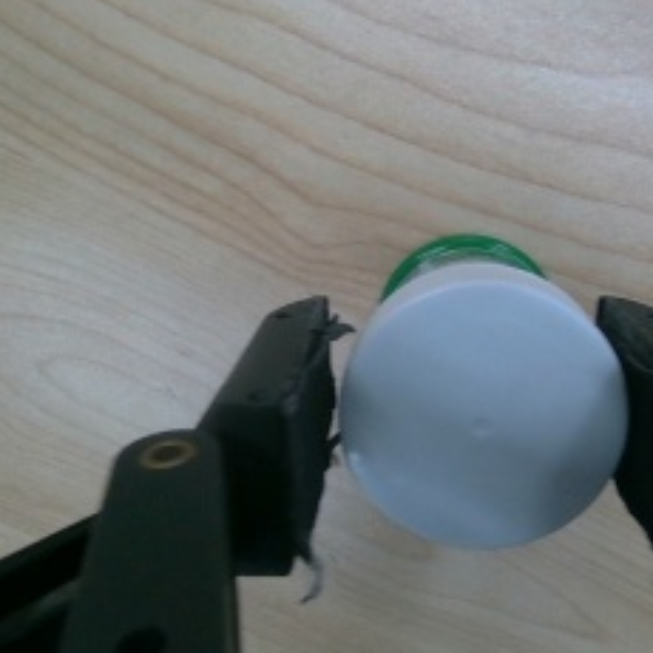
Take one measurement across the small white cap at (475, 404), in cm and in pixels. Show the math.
True size ≈ 3.9 cm
Opposite edges: (342, 404), (626, 404)
Apparent size = 626 - 342 = 284 px
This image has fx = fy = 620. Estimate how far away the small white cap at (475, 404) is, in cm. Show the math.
Depth = focal length · true size / apparent size = 620 · 3.9 / 284 = 8.5 cm
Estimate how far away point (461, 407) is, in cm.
8.4
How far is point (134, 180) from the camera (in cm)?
13.3
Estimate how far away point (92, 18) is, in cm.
12.5
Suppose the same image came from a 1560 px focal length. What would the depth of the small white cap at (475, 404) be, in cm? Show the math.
Depth = focal length · true size / apparent size = 1560 · 3.9 / 284 = 21.4 cm
